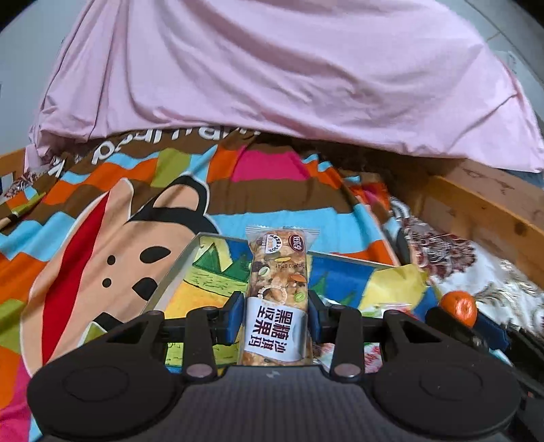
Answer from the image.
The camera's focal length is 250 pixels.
The distance between the camera and the pink sheet at pixel 272,68 comes out to 19 in.
The actual distance between the pink sheet at pixel 272,68 and the striped multicoloured blanket at pixel 272,201 is close to 13 in.
Of the striped multicoloured blanket at pixel 272,201 and the white label at pixel 275,331, the one with the larger depth is the striped multicoloured blanket.
